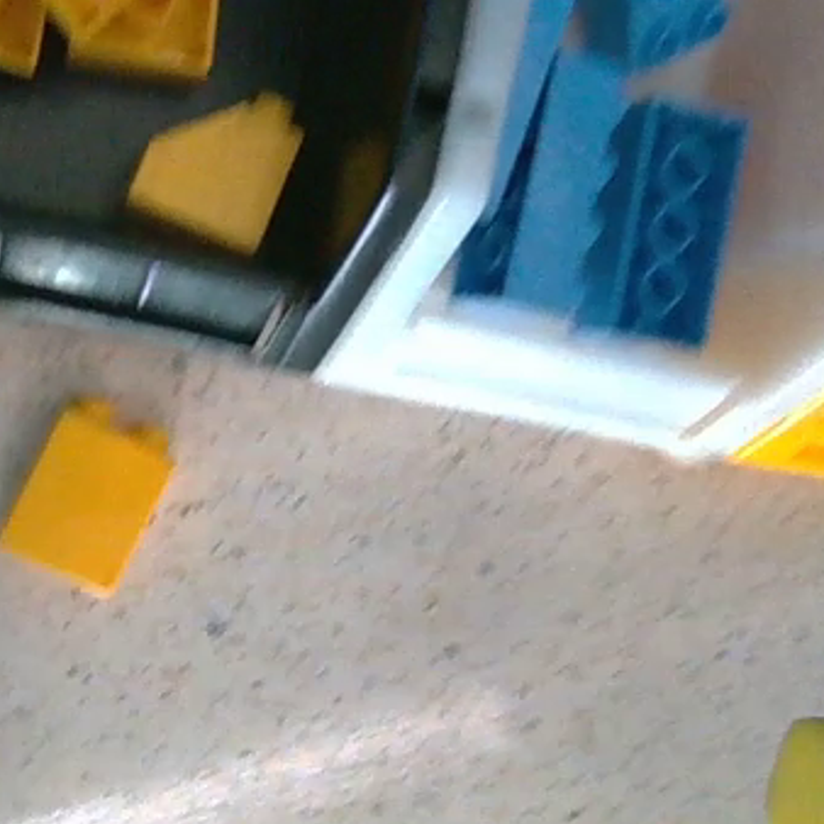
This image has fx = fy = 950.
Input: Before the grasp: does the yellow-orange lego brick at (81,513) fit within a 2 inches grip aperture? Yes or no?
Output: Yes.
Input: What's the camera's distance to the yellow-orange lego brick at (81,513)? A rough figure will do.
Output: ~9 inches.
Input: What's the straight distance from the blue brick at (666,203) over to the yellow-orange lego brick at (81,513)? A rough figure will do.
Output: ~7 inches.
